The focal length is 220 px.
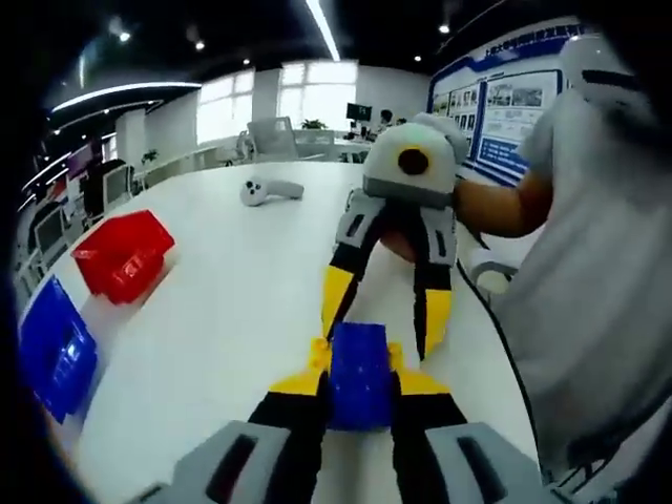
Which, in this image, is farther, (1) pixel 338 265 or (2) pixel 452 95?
(2) pixel 452 95

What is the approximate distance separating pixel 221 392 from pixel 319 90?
5.078 m

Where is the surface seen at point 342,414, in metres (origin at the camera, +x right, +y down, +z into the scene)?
(-0.004, 0.065, 0.086)

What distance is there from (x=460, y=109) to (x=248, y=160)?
12.053ft

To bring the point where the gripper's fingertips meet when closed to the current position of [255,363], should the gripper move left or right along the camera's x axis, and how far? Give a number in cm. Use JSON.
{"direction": "left", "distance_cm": 7.0}

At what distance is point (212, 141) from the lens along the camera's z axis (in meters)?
3.510

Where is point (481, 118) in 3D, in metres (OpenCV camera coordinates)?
(1.531, -1.822, 1.822)

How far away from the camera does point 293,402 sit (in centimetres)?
7.6

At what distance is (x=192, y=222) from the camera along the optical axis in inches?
13.27

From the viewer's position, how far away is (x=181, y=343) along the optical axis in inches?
5.63

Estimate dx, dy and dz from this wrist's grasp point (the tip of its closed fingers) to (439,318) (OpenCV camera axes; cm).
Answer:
(6.0, -1.9, 1.1)

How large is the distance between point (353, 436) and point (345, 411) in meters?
0.044

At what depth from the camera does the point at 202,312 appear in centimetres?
17.5

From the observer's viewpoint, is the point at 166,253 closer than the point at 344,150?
Yes

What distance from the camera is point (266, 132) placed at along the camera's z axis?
133.0 centimetres

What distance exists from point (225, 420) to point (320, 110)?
16.380 feet

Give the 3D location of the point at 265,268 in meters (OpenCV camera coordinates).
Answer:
(-0.099, -0.004, 0.238)

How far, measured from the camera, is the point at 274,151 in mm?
1428

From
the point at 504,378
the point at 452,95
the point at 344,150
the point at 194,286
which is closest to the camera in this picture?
the point at 504,378

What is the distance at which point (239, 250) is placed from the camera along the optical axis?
0.265 m

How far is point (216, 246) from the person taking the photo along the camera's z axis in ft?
0.890

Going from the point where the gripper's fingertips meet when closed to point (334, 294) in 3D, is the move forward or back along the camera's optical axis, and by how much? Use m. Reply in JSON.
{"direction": "forward", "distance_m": 0.027}

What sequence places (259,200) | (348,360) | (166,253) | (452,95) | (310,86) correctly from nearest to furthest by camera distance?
1. (348,360)
2. (166,253)
3. (259,200)
4. (452,95)
5. (310,86)

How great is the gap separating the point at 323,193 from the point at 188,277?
0.339m

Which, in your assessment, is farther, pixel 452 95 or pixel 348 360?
pixel 452 95

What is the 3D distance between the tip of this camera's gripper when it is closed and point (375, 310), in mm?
80

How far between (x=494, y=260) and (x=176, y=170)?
167.40 inches
